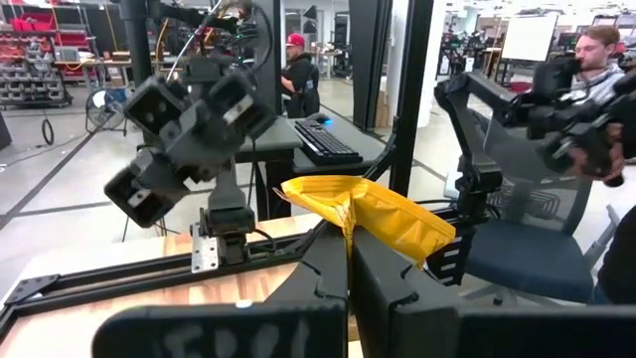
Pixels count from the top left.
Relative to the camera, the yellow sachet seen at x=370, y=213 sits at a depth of 0.1 m.
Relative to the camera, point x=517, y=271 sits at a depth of 1.2 m.
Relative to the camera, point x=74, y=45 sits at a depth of 4.1 m.
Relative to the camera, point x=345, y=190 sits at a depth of 0.1 m.
